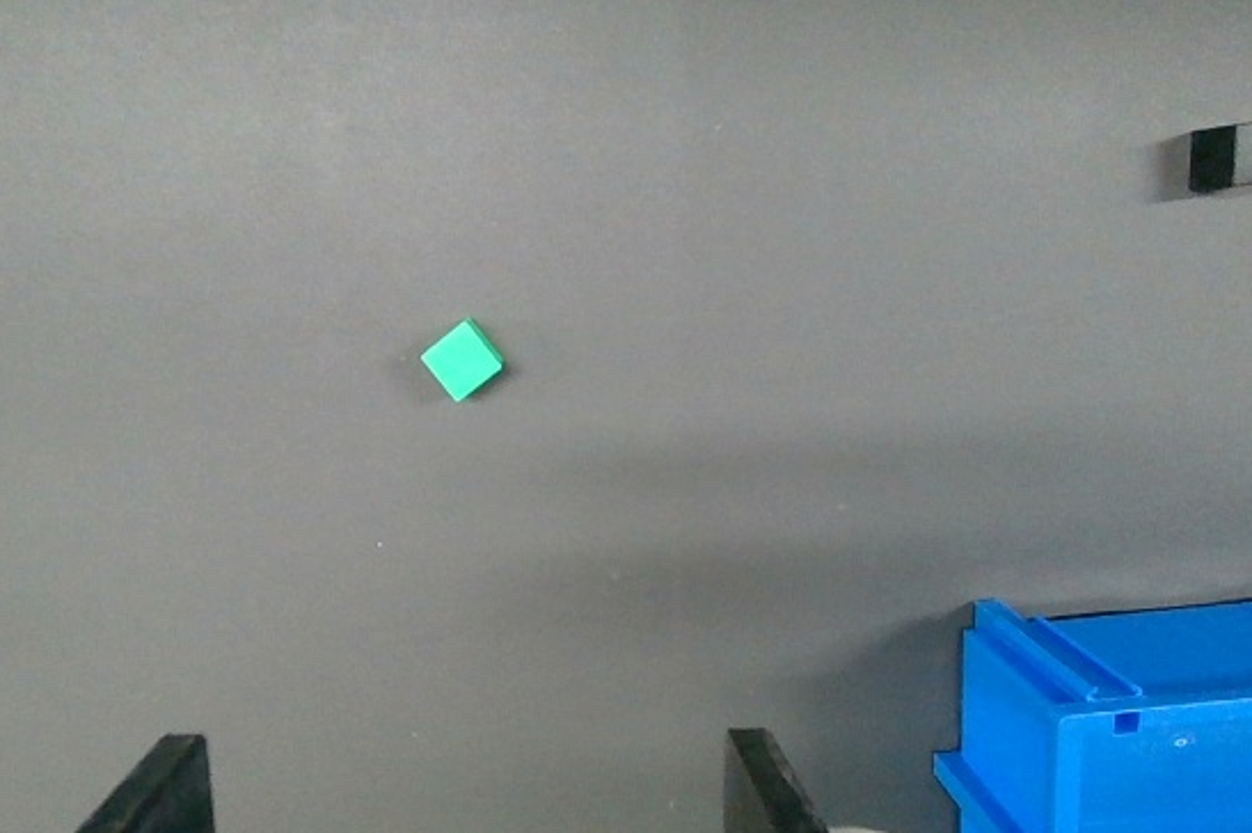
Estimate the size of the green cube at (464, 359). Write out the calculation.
Physical span ≈ 3.9 cm
Opposite edges: (438, 380), (488, 340)
Span in pixels = √((488 − 438)² + (380 − 340)²) = 64 px
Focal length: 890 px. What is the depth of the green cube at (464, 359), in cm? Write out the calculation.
Depth = focal length × physical span / span in pixels = 890 × 3.9 / 64 = 54.2 cm
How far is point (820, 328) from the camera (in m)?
0.562
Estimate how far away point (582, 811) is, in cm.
64.2
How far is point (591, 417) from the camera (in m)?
0.575
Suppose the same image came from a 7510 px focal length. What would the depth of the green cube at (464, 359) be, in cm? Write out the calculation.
Depth = focal length × physical span / span in pixels = 7510 × 3.9 / 64 = 457.6 cm
